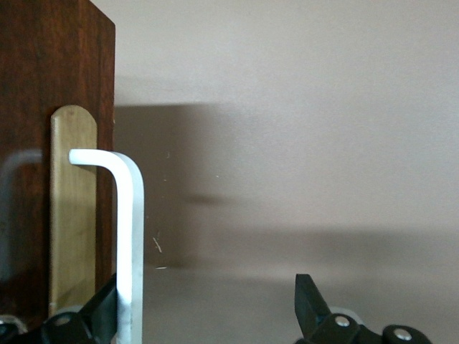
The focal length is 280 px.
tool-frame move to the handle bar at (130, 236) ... left 0.035 m, up 0.038 m and back 0.037 m
